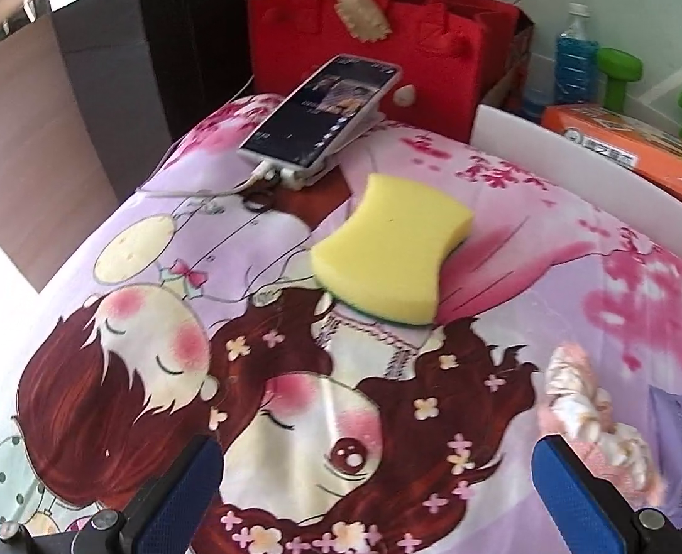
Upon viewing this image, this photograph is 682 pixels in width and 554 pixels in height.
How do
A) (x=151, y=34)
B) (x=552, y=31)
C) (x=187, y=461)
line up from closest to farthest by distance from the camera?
(x=187, y=461) < (x=151, y=34) < (x=552, y=31)

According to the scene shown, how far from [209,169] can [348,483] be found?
259 millimetres

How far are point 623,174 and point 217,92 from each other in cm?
50.5

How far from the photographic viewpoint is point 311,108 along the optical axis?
32.2cm

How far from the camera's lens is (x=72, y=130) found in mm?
595

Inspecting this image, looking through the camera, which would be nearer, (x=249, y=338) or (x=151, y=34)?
(x=249, y=338)

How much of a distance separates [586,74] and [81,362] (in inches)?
26.41

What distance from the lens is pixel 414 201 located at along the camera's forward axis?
24.4 centimetres

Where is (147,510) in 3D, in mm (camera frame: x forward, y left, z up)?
(66, 44, -49)

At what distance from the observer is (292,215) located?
279 mm

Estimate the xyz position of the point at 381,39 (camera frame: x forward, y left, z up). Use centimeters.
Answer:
(36.8, -3.8, 26.5)

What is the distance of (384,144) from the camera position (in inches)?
13.60

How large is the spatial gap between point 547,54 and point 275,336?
1.997ft

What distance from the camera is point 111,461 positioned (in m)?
0.172

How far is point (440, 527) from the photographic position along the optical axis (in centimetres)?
15.1

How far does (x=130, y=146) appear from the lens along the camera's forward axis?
1.798 ft

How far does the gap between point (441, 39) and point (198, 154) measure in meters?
0.252

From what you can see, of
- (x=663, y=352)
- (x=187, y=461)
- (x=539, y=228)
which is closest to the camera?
(x=187, y=461)

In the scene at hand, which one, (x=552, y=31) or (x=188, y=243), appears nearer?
(x=188, y=243)

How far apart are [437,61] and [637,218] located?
0.837 feet

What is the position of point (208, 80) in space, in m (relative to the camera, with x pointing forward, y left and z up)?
(0.459, 0.183, 0.272)

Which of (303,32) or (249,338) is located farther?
(303,32)

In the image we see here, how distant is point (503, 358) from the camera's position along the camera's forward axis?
0.683 ft
